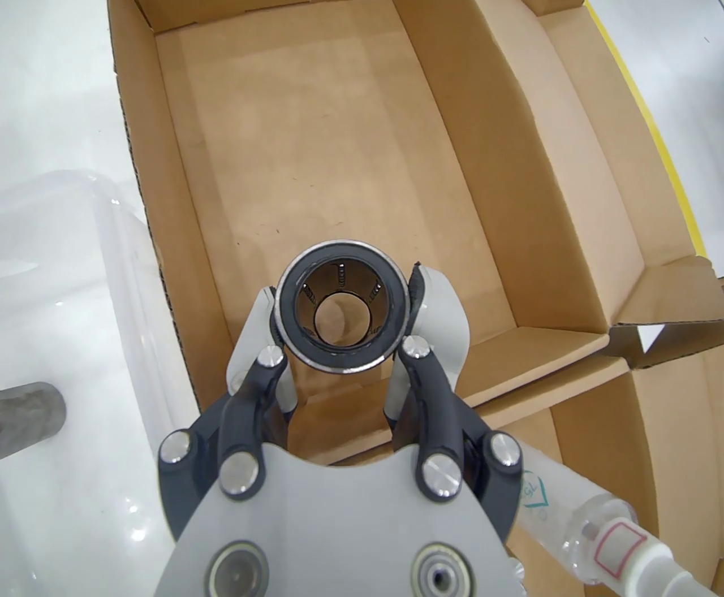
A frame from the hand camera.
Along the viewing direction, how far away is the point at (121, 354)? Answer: 17.2 cm
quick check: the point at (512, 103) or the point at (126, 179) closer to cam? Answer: the point at (512, 103)
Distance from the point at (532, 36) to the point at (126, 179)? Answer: 35.4 cm
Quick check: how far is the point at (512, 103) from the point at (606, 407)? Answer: 19.8 cm
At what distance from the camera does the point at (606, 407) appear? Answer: 15.8 cm
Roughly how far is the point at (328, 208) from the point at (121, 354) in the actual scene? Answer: 17.0 cm
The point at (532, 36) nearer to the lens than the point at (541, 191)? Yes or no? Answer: no
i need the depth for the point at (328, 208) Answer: 19.5 cm
